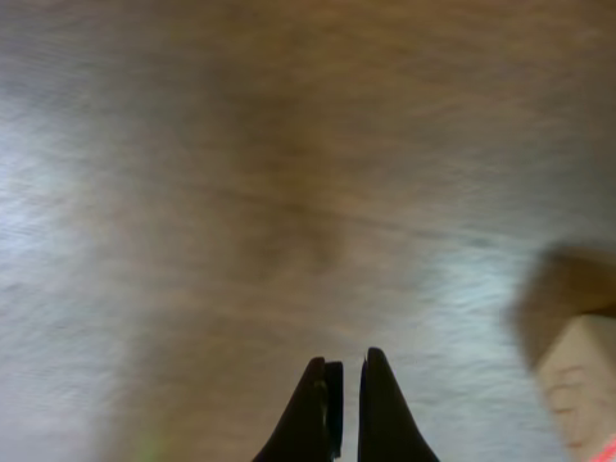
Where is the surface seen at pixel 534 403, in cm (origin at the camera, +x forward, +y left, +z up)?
(13.1, -7.4, -5.7)

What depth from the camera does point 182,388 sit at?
136mm

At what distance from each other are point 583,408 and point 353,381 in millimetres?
63

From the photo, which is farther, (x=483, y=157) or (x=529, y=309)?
(x=529, y=309)

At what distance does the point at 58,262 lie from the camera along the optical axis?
110 millimetres

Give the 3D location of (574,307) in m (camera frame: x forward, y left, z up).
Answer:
(0.108, -0.072, -0.021)

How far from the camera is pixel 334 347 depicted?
0.398 feet

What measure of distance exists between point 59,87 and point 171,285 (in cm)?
5.2

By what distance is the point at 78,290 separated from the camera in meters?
0.115

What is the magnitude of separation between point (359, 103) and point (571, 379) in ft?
0.300

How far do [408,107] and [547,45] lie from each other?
2.8 cm

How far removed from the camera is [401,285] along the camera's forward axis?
0.352 ft

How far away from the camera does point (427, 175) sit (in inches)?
3.56

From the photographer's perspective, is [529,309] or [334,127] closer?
[334,127]

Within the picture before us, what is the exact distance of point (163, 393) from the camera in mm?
138

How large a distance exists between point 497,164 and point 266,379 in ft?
0.301

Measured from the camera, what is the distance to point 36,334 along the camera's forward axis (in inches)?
4.95

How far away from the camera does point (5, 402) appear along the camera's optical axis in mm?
145

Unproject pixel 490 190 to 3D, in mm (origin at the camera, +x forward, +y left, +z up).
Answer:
(91, -41, 9)

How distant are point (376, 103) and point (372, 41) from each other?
1.2 centimetres
